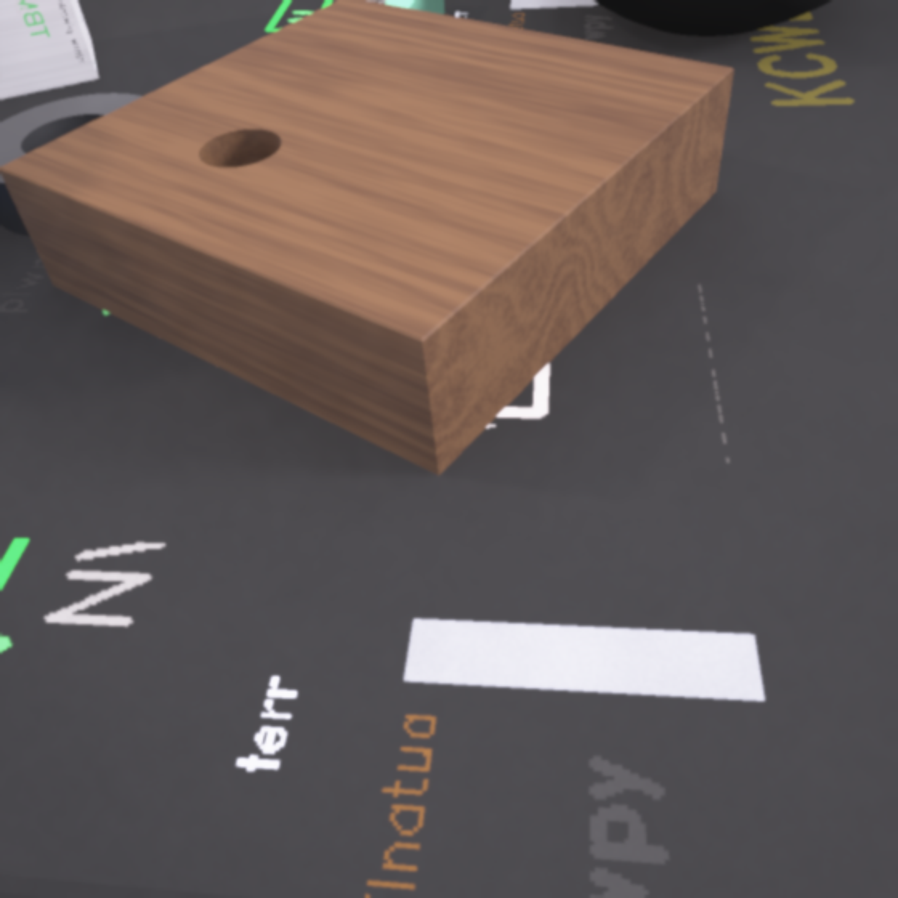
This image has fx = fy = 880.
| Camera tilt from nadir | 45° |
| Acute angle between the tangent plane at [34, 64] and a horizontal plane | 90° |
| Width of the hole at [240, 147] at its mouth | 22 mm |
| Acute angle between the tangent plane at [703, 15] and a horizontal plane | 44° |
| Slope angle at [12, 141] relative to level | 0° |
